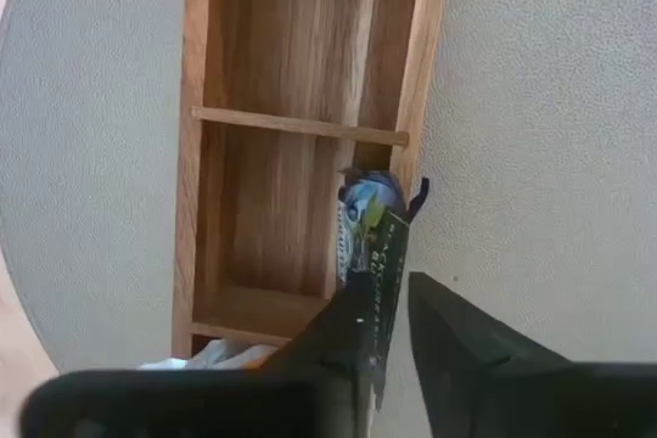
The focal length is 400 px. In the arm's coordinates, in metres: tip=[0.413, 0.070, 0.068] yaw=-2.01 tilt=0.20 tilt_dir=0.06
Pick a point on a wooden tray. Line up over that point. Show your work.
Wooden tray: at (307, 68)
Going straight down, the gripper lands at: (394, 280)
Error right in the picture ≈ -0.038 m
Error up in the picture ≈ 0.071 m
Picture right, in the arm's axes = (cos(yaw), sin(yaw)) = (cos(-2.01), sin(-2.01)) = (-0.425, -0.905)
Picture up, in the arm's axes = (-sin(yaw), cos(yaw)) = (0.905, -0.425)
Move = error right × picture right + error up × picture up = -0.038 × (-0.425, -0.905) + 0.071 × (0.905, -0.425) = (0.080, 0.004) m
Target = tip + move = (0.413, 0.070) + (0.080, 0.004) = (0.493, 0.074) m
Distance to move = √(0.080² + 0.004²) = 0.080 m
Lined up before the move (within 0.02 m)? 0.080 ≥ 0.02, so no
